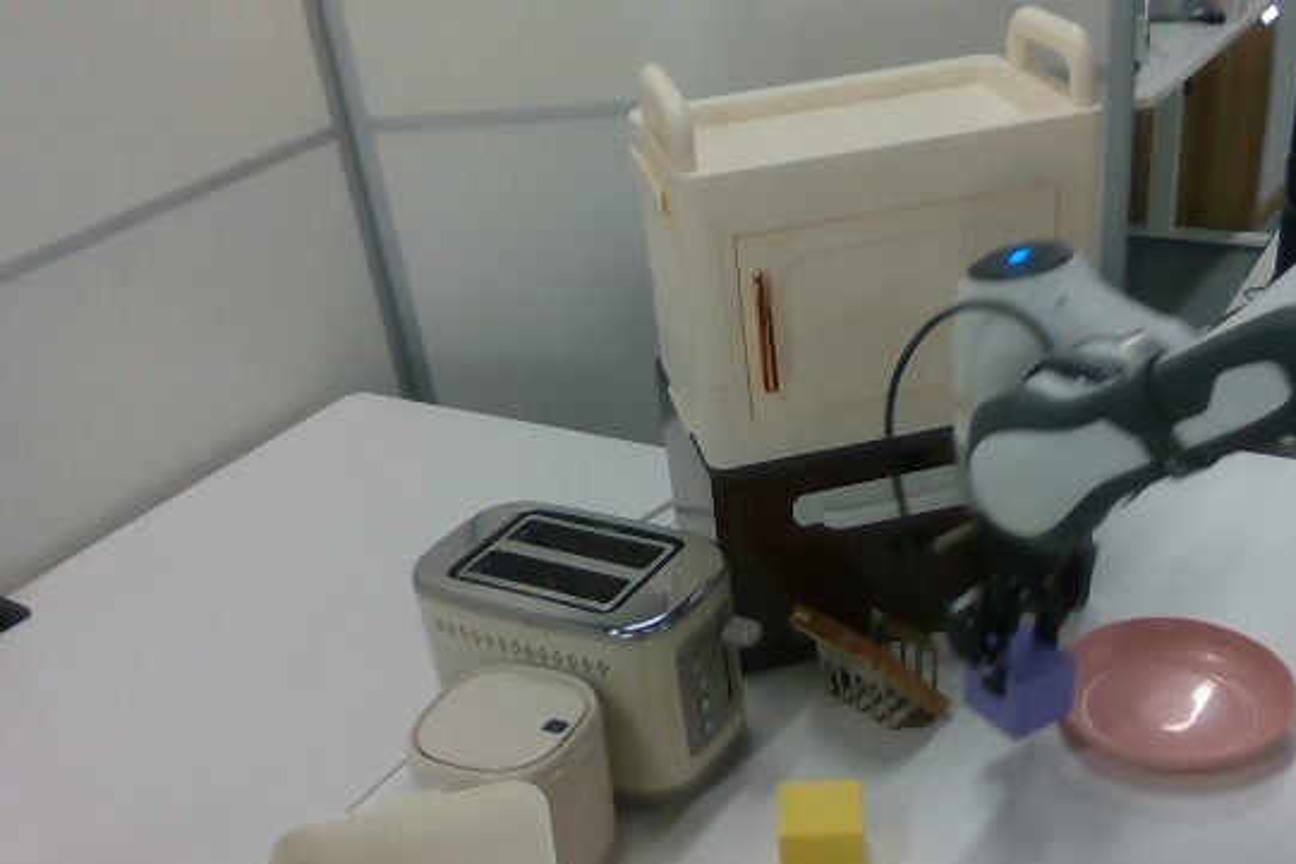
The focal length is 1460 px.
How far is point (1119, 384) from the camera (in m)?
0.784
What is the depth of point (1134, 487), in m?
0.803
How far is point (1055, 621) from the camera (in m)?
1.111
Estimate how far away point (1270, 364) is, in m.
0.719
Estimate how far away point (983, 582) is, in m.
1.051
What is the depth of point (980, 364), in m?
0.934
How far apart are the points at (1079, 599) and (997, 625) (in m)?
0.077
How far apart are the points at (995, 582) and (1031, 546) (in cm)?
4.5
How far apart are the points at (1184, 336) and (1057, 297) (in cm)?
8.0
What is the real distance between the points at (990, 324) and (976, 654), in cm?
26.6
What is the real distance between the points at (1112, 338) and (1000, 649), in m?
0.284
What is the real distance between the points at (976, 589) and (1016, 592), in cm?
2.9
